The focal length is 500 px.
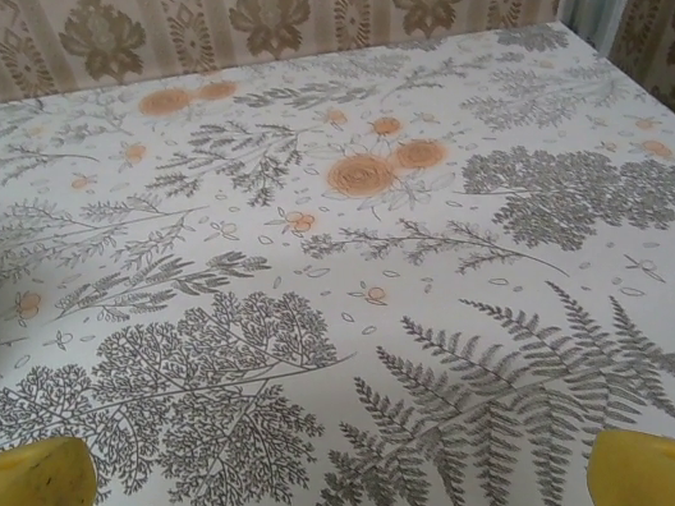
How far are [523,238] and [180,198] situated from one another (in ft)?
0.645

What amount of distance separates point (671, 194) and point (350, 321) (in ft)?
0.638

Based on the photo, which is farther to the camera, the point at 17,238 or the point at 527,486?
the point at 17,238

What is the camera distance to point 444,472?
0.587 feet

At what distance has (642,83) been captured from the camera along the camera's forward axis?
426mm

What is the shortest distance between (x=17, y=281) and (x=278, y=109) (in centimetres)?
20.3

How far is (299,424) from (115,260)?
14.3 cm

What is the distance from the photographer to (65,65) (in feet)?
1.408

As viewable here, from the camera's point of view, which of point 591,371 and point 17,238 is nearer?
point 591,371

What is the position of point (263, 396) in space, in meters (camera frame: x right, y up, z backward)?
(-0.030, -0.060, -0.205)

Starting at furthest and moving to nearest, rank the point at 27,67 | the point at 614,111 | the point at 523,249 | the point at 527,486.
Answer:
the point at 27,67 → the point at 614,111 → the point at 523,249 → the point at 527,486

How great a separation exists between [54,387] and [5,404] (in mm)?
20

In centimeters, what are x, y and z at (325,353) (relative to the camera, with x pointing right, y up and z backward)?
(-0.5, -4.4, -21.8)

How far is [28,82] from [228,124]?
0.214m

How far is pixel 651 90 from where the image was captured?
41.7 centimetres

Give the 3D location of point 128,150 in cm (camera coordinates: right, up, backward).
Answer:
(-14.3, 7.0, -34.2)

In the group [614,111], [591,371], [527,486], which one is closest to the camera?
[527,486]

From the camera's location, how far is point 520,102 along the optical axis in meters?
0.351

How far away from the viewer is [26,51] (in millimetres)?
417

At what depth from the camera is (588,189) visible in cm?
28.2

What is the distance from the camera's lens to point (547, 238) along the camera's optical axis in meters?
0.257

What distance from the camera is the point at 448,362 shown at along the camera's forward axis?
0.691 ft

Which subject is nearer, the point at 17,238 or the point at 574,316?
the point at 574,316
